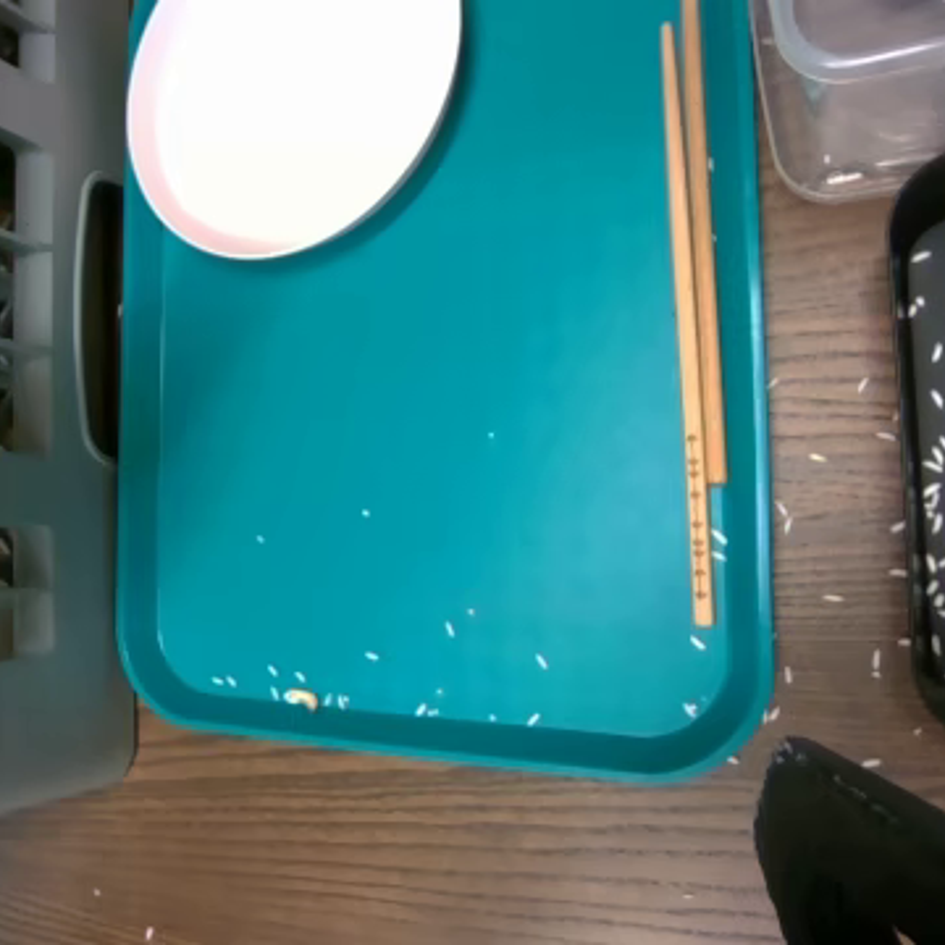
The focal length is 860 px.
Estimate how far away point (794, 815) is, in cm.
8.7
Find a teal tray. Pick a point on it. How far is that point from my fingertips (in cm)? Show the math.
Where the fingertips would meet: at (344, 781), depth ≈ 9.5 cm
Teal tray: at (402, 510), depth ≈ 38.3 cm
Forward = object depth − fingertip depth = 38.3 − 9.5 = 28.8 cm
Right of the fingertips ≈ 2.5 cm
Down from the fingertips ≈ -1.6 cm
Straight-line distance = √(forward² + right² + down²) = √(28.8² + 2.5² + (-1.6)²) = 29.0 cm
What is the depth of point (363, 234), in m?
0.402
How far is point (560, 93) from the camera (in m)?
0.362
